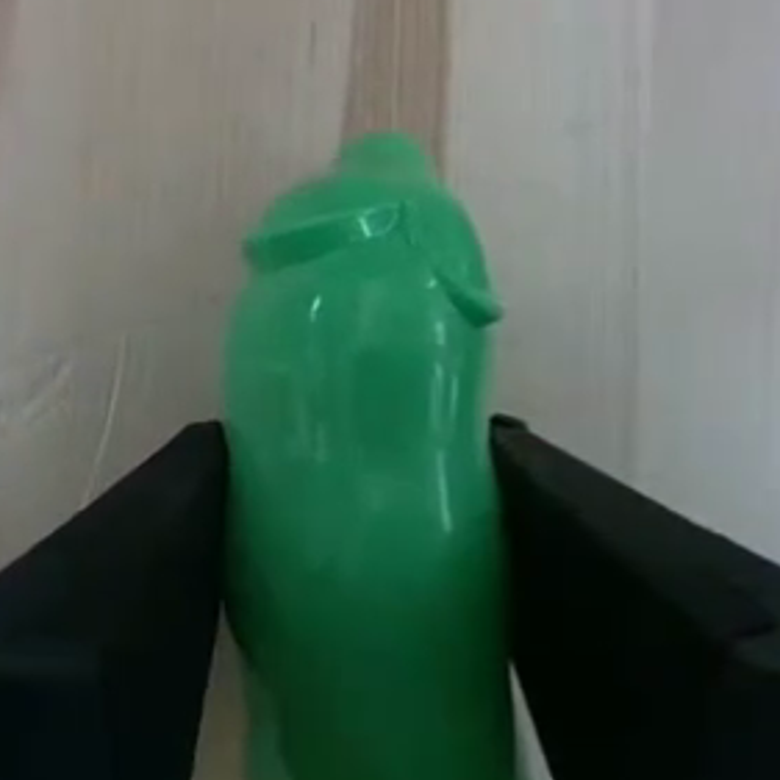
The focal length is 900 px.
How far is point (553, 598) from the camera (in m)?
0.083
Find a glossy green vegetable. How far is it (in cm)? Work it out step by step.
Pixel: (367, 609)
Edge pixels: (232, 473), (490, 464)
Span in pixels = √((490 - 232)² + (473 - 464)²) = 258 px
Actual span ≈ 2.4 cm
Distance = focal length · actual span / span in pixels = 900 · 2.4 / 258 = 8.4 cm
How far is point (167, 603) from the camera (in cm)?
7.3
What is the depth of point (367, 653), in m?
0.079
